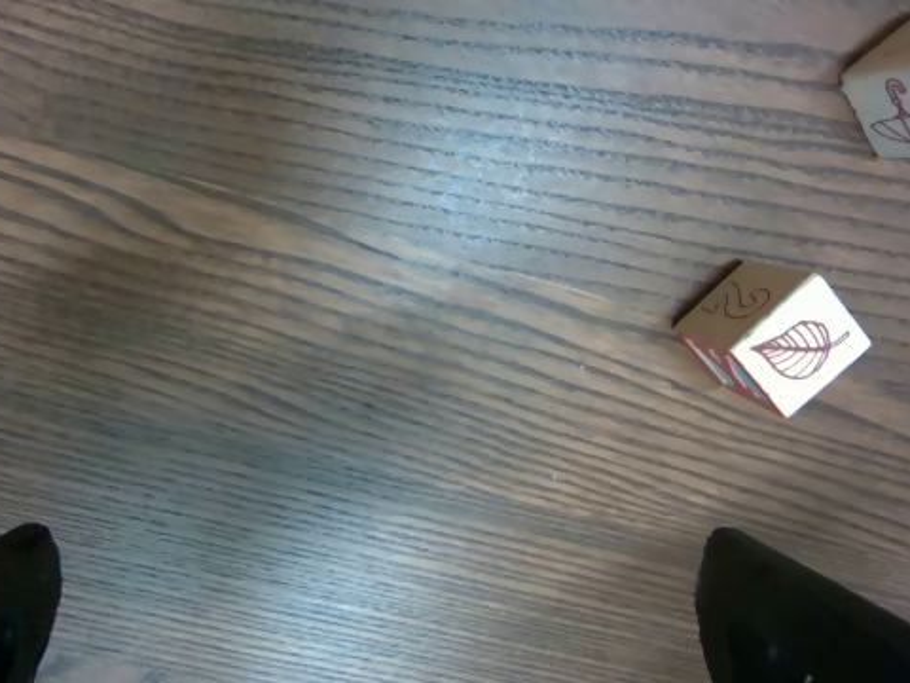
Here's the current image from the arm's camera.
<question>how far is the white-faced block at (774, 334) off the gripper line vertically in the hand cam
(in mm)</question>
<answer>2 up</answer>
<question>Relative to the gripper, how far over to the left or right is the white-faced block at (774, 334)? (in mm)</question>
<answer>109 to the right</answer>
